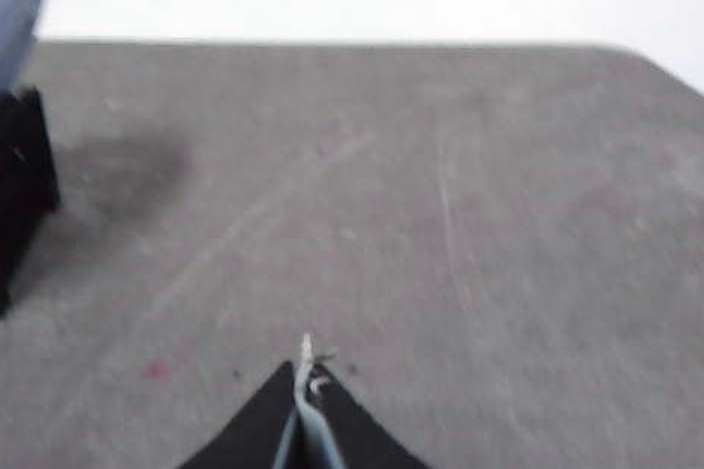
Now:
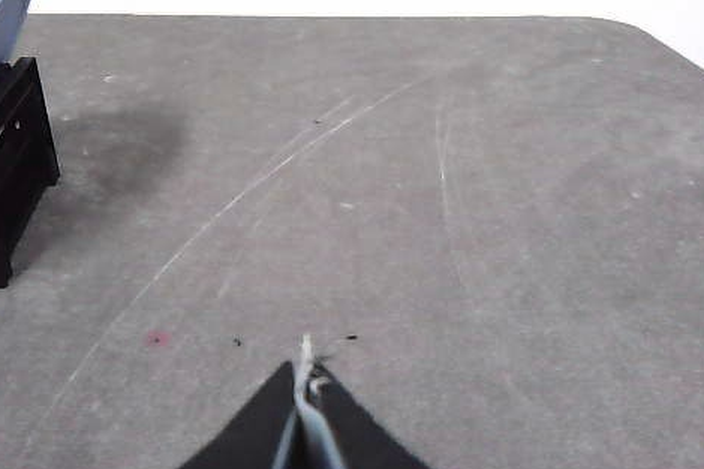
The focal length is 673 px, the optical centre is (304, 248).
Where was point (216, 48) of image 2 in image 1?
[219, 75]
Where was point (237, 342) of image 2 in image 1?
[236, 375]
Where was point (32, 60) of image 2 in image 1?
[33, 89]
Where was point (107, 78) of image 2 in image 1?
[110, 105]
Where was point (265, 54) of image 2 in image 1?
[268, 81]
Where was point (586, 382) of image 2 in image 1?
[590, 418]
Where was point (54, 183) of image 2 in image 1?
[54, 211]
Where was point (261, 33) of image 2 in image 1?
[264, 60]
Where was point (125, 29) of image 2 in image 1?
[129, 55]
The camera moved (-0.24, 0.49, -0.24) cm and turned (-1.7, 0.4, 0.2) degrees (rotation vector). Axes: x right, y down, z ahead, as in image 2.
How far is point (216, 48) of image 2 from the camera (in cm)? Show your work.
In image 1: (219, 75)
Lens distortion: small
With the camera's turn undone = (219, 75) rotated by (1.7, -0.4, -0.2) degrees = (213, 54)
Parallax in y = 54 - 48 = 6 px, too small to triangulate
Estimated depth ≈ 64.3 cm
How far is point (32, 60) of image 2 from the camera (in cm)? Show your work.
In image 1: (33, 89)
Lens distortion: small
With the camera's turn undone = (33, 89) rotated by (1.7, -0.4, -0.2) degrees = (25, 68)
Parallax in y = 68 - 60 = 8 px, too small to triangulate
Estimated depth ≈ 38.1 cm
